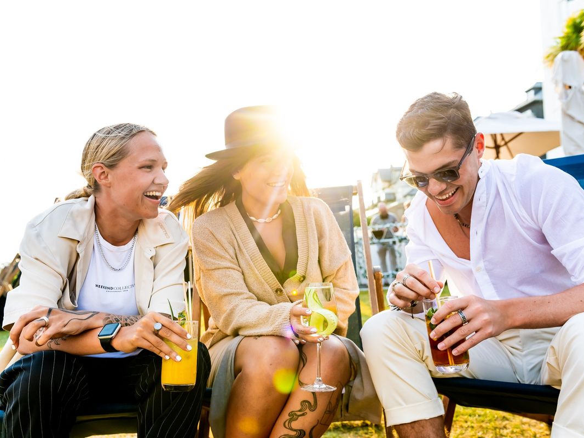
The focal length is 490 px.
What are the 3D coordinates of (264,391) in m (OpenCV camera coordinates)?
(-0.13, 0.79, 2.25)

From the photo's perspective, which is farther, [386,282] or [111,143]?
[386,282]

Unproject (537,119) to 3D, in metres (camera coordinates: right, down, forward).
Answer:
(4.56, -1.85, 9.06)

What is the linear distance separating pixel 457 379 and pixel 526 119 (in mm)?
7923

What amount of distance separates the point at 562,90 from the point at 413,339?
740 centimetres

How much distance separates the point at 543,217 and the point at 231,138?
1735 millimetres

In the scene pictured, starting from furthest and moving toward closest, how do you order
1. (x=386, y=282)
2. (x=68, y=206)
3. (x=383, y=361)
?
1. (x=386, y=282)
2. (x=68, y=206)
3. (x=383, y=361)

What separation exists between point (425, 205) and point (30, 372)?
206cm

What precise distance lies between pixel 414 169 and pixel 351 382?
1151 mm

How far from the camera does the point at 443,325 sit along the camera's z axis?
6.24 feet

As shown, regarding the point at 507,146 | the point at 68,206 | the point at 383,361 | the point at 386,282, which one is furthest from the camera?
the point at 386,282

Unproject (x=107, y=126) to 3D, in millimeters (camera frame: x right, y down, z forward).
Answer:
(-1021, -511, 2732)

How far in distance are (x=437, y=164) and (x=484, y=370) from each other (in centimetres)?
97

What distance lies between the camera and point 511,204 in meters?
2.39

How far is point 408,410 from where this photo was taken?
2.04 metres

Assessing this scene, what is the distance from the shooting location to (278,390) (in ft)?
7.46

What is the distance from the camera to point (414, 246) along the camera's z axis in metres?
2.69

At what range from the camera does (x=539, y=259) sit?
2.38 metres

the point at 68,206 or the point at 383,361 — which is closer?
the point at 383,361

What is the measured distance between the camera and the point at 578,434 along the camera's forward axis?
1644 millimetres

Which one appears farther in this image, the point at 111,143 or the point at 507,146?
the point at 507,146

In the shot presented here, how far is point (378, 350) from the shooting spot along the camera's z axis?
218 cm

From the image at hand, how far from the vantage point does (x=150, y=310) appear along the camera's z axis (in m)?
2.40
